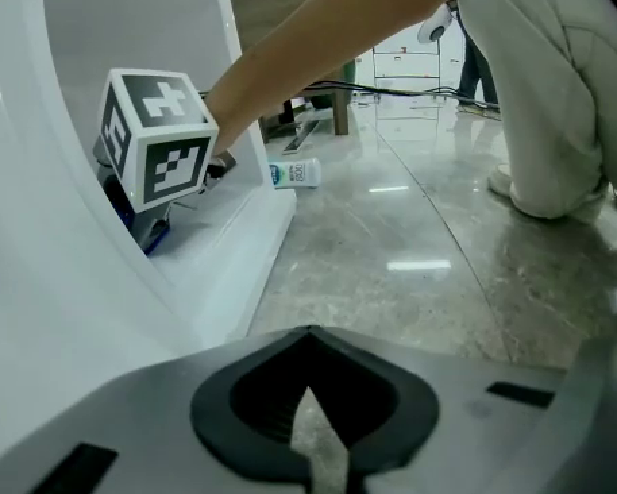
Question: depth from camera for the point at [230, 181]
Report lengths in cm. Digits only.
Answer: 31.9

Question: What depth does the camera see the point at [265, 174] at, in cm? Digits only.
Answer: 32.3

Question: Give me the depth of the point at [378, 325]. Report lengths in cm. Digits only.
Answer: 19.9

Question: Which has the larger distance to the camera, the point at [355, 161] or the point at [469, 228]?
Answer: point at [355, 161]

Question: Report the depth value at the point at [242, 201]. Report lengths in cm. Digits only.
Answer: 28.6

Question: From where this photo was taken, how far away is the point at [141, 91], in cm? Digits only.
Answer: 8.7

